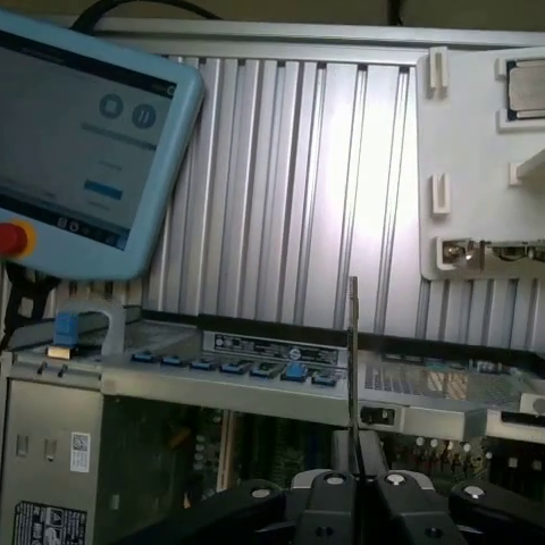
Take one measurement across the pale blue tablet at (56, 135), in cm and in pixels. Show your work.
Real size ≈ 22.6 cm
Edges: (19, 263), (86, 35)
Size in the image = √((86 - 19)² + (263 - 35)²) = 238 px
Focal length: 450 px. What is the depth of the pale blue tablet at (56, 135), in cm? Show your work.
Depth = focal length × real size / size in the image = 450 × 22.6 / 238 = 42.7 cm
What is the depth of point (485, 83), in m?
0.406
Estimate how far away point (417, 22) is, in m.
1.271
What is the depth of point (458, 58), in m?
0.409
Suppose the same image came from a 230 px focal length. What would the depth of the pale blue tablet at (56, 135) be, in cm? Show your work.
Depth = focal length × real size / size in the image = 230 × 22.6 / 238 = 21.8 cm
